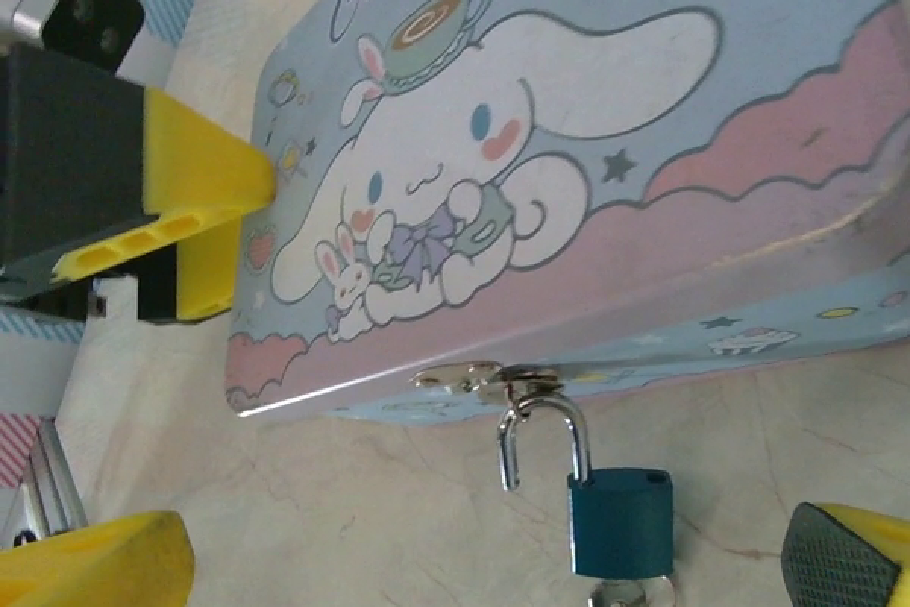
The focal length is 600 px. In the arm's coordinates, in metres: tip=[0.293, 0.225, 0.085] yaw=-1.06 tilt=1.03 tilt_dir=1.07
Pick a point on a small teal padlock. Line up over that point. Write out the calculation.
Small teal padlock: pixel (622, 509)
Spot straight below the gripper: (676, 536)
Error right in the image: about -0.007 m
Error up in the image: about 0.006 m
Image right, in the arm's axes = (cos(yaw), sin(yaw)) = (cos(-1.06), sin(-1.06)) = (0.489, -0.872)
Image up, in the arm's axes = (-sin(yaw), cos(yaw)) = (0.872, 0.489)
Move = error right * image right + error up * image up = -0.007 * (0.489, -0.872) + 0.006 * (0.872, 0.489) = (0.002, 0.009) m
Goal = tip + move = (0.293, 0.225) + (0.002, 0.009) = (0.295, 0.234) m
Length of the move = sqrt(0.002^2 + 0.009^2) = 0.009 m
Lined up already (within 0.02 m)? 0.009 < 0.02, so yes
